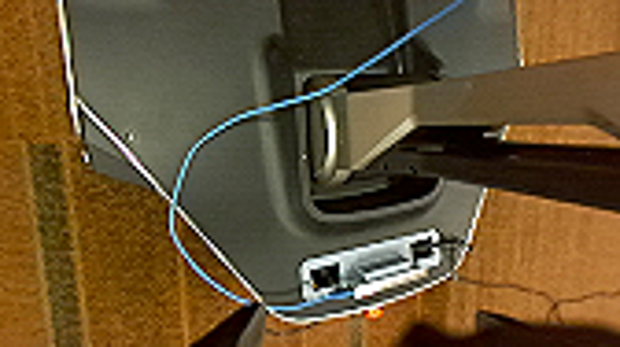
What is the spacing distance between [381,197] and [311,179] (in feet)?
0.425

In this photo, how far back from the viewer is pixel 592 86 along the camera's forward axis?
0.154 meters

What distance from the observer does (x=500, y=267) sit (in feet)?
3.411

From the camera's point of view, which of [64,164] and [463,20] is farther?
[64,164]

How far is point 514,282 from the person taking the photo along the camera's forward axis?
1.072 m

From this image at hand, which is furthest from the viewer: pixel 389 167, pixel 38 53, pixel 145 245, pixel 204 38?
pixel 145 245

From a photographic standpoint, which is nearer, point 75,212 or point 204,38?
point 204,38

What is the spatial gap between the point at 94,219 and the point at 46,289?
5.90 inches

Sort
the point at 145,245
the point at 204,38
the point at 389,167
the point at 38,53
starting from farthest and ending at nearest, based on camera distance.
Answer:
1. the point at 145,245
2. the point at 38,53
3. the point at 204,38
4. the point at 389,167

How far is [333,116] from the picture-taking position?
33.5cm

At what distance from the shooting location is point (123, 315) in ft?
2.164

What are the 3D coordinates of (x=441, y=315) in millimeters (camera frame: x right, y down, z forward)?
(388, 420, 989)

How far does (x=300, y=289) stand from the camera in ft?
1.358

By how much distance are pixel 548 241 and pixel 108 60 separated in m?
1.293

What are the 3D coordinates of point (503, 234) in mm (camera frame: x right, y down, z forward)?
(596, 187, 1027)

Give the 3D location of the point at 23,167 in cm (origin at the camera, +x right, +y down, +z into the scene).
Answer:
(-48.7, -1.0, 56.9)

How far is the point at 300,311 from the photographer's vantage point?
1.343 feet

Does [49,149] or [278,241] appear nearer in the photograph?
[278,241]

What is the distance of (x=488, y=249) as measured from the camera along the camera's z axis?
1013 millimetres

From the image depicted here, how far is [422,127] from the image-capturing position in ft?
0.962

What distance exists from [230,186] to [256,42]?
0.169 meters

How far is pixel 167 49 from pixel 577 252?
1.413m

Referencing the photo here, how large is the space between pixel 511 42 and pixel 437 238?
1.157 feet
